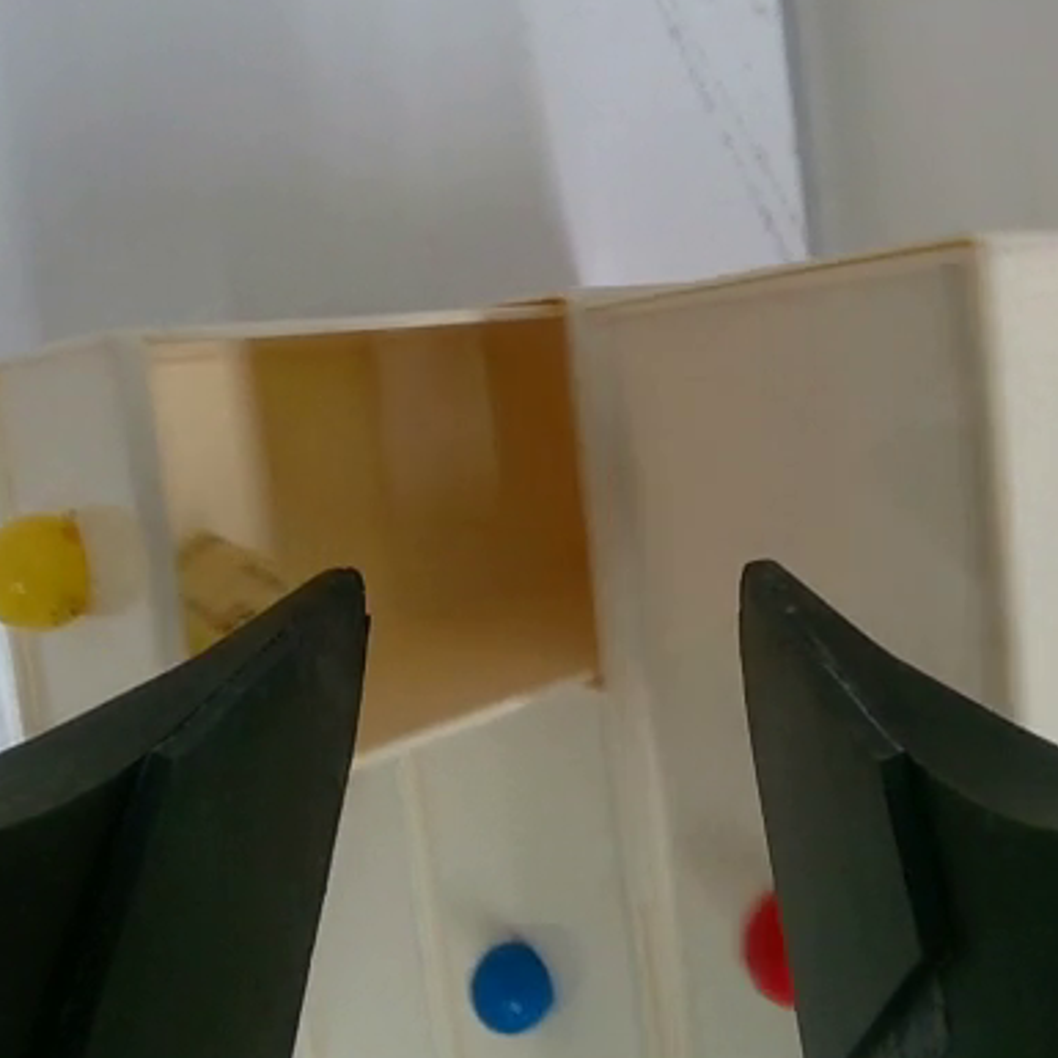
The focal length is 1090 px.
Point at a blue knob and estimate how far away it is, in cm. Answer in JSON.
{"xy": [509, 987], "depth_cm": 23.7}
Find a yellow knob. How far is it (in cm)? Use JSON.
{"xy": [31, 570], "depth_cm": 17.1}
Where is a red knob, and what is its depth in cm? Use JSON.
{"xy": [759, 949], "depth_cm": 18.0}
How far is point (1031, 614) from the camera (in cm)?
15.5
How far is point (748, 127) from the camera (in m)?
0.51
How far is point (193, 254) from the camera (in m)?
0.32
